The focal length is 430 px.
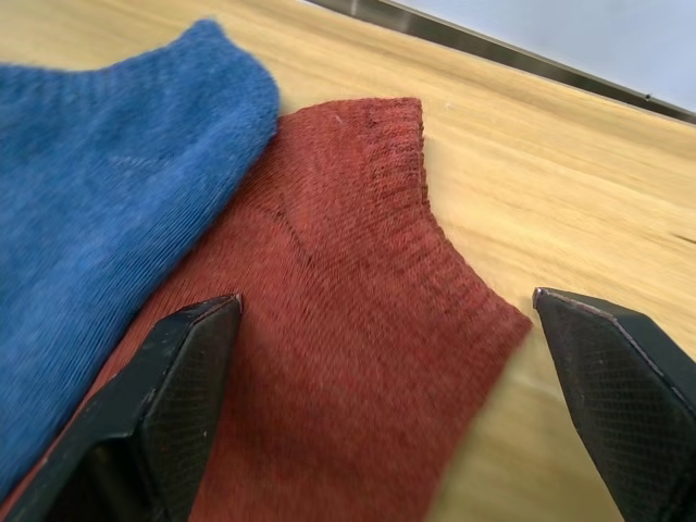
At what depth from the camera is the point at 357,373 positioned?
89 millimetres

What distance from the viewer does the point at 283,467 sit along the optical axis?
0.090 meters

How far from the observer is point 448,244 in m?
0.113

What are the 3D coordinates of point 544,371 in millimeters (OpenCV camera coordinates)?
(48, 27, 103)

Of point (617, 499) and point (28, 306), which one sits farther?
point (28, 306)

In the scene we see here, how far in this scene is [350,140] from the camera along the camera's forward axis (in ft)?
0.369

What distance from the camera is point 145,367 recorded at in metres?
0.068

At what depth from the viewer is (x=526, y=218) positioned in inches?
4.72

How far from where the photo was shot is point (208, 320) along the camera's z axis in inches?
3.16

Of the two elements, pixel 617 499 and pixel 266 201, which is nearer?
pixel 617 499

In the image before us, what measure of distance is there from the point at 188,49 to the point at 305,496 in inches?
5.09

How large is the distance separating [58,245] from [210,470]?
0.217 ft

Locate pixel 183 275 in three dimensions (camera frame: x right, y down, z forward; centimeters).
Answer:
(-4.0, 0.4, 10.2)

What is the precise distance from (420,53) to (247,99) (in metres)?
0.064

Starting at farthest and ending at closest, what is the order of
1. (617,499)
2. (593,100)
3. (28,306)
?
(593,100) > (28,306) > (617,499)

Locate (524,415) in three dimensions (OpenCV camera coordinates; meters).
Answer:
(0.042, 0.037, 0.101)

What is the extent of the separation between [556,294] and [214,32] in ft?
0.414

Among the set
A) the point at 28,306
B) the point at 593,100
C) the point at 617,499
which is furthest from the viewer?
the point at 593,100

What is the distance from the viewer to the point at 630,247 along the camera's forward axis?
0.117m

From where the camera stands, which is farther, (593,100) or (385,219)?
(593,100)

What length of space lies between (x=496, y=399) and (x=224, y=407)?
6.3 centimetres

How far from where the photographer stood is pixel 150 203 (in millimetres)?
103

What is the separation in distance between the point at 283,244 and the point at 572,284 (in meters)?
0.077
